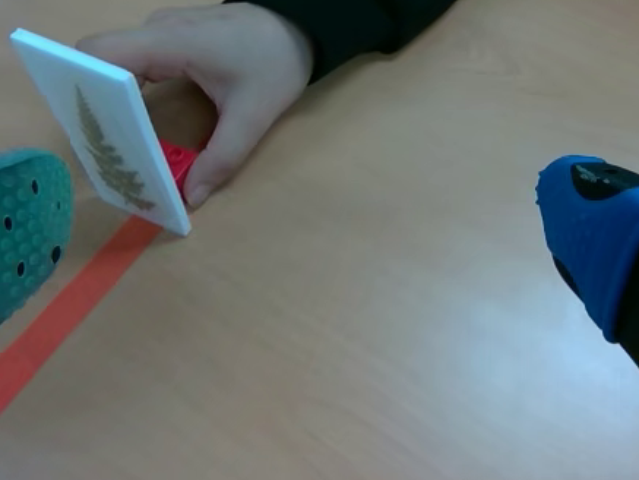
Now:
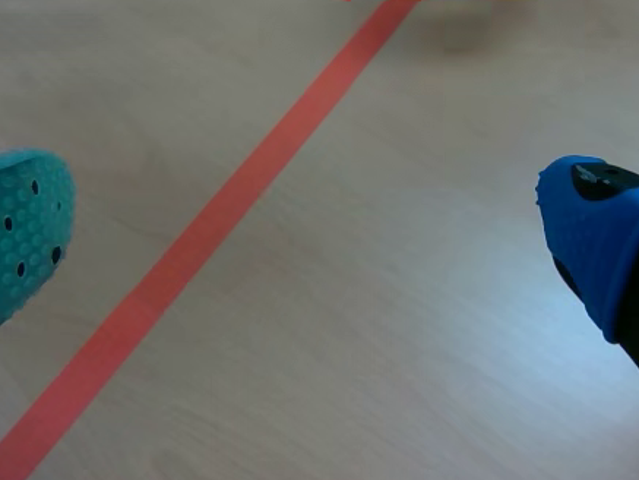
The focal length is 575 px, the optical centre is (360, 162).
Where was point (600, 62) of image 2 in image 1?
[498, 99]
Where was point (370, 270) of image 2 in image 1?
[253, 315]
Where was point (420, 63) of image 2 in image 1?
[320, 106]
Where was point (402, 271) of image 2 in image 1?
[285, 316]
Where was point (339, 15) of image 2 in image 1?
hidden
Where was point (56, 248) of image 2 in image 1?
on the gripper
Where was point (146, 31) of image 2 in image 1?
hidden
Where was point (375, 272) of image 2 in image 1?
[257, 318]
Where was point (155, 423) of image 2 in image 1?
out of view
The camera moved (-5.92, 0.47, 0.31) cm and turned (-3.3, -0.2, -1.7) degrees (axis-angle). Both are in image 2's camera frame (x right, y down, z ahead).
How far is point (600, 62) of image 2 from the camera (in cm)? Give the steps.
Match in image 1: (498, 99)
Lens distortion: small
Corrected for the turn = (498, 99) rotated by (3.3, 0.2, 1.7) degrees = (504, 69)
Disparity in x = 504 - 600 = -96 px
Pixels from centre = 504 - 360 = 144 px
Depth = (focal length * move right - pixels from centre * move ahead) / disparity = (575 * (-5.92) - 144 * 0.31) / (-96) = (-3404 - 44.64) / (-96) = -3448.64 / (-96) = 35.9 cm
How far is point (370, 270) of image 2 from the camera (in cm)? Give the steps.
Match in image 1: (253, 315)
Lens distortion: small
Corrected for the turn = (253, 315) rotated by (3.3, 0.2, 1.7) degrees = (253, 277)
Disparity in x = 253 - 370 = -117 px
Pixels from centre = 253 - 360 = -107 px
Depth = (focal length * move right - pixels from centre * move ahead) / disparity = (575 * (-5.92) - (-107) * 0.31) / (-117) = (-3404 - (-33.17)) / (-117) = -3370.83 / (-117) = 28.8 cm
